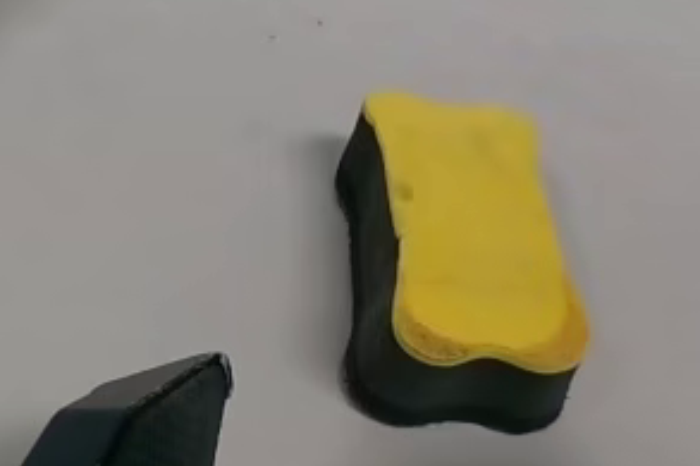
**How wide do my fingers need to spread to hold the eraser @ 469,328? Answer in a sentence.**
For the eraser @ 469,328, the width is 3.6 centimeters.

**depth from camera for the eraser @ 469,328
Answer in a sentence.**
In camera coordinates, the eraser @ 469,328 has a depth of 14.0 centimeters.

